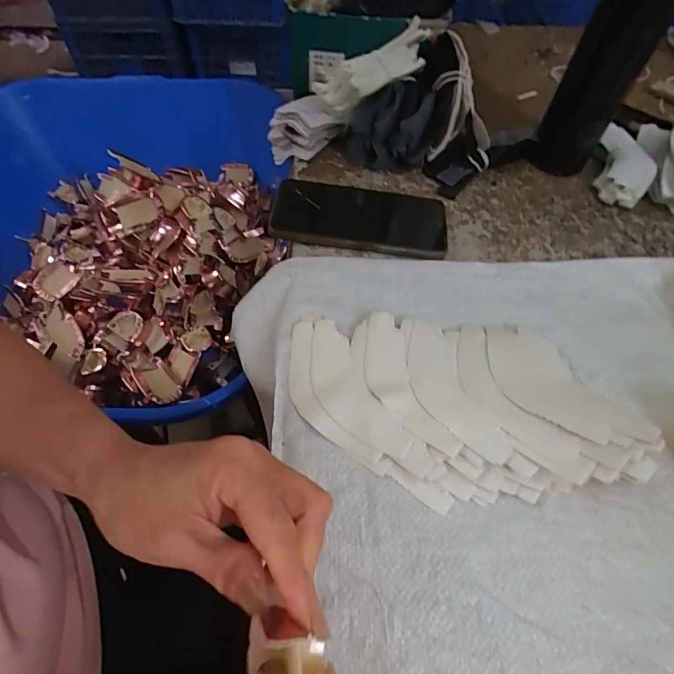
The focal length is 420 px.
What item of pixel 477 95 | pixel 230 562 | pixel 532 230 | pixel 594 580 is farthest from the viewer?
pixel 477 95

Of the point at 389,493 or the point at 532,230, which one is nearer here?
the point at 389,493

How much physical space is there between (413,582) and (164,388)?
326 mm

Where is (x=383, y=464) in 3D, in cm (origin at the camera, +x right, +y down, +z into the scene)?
(3.0, 8.3, 27.5)

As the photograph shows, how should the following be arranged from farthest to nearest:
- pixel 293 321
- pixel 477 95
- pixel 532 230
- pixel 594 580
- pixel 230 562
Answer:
pixel 477 95 > pixel 532 230 > pixel 293 321 > pixel 594 580 > pixel 230 562

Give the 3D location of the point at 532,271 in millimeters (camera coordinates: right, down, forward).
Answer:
(178, -59, 386)

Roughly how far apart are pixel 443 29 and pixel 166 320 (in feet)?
1.489

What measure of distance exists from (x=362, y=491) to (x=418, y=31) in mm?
472

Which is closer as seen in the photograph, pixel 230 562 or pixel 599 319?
pixel 230 562

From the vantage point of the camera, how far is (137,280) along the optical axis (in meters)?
0.446

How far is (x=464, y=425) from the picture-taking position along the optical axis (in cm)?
27.9

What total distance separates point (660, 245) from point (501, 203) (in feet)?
0.529

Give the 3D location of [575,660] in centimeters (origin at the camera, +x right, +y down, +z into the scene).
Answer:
(12.8, 17.4, 22.7)

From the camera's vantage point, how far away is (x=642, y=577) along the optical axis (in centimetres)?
25.2

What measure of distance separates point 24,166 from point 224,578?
2.660 feet

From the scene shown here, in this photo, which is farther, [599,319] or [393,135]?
[393,135]

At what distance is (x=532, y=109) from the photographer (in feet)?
2.032

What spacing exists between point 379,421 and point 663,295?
29.3 cm

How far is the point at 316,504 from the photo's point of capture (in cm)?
19.9

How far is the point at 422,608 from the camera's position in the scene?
0.772 feet

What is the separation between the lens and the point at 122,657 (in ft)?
0.905

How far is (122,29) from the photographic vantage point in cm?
138.2

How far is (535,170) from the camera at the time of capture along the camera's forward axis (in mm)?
487
